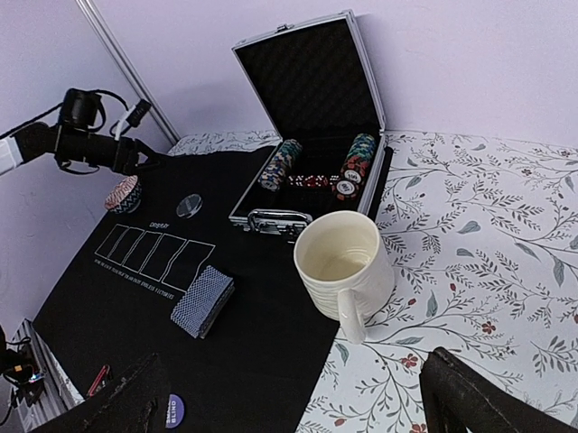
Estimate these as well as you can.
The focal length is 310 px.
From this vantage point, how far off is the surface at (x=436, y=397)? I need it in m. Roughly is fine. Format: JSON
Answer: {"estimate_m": 0.08}
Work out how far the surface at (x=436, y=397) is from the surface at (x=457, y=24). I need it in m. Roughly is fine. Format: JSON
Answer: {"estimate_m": 0.44}
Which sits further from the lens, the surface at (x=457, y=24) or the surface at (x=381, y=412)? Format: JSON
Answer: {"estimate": "surface at (x=457, y=24)"}
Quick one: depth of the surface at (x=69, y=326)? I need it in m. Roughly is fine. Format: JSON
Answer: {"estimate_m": 0.51}
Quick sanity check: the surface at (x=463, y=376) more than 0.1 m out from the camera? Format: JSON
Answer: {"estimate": false}
